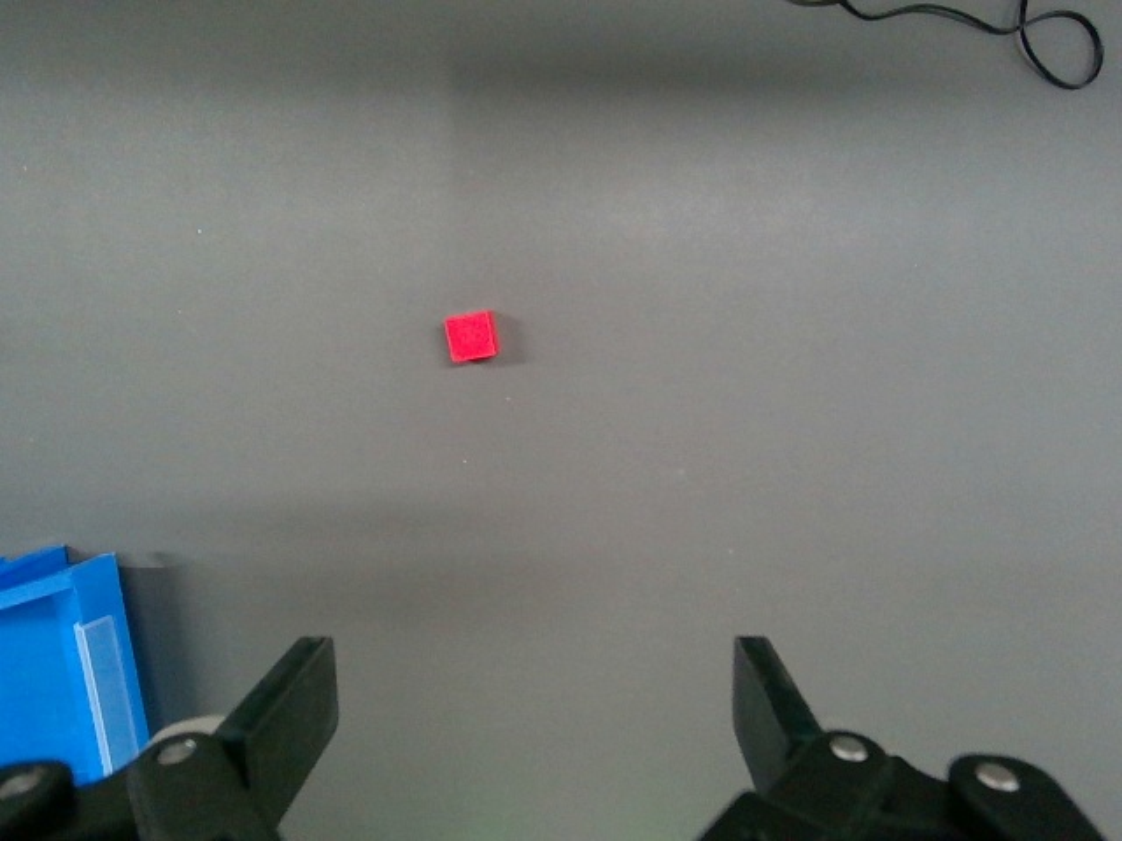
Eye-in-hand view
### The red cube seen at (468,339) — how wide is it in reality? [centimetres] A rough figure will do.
4 cm

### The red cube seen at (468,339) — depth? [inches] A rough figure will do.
22 in

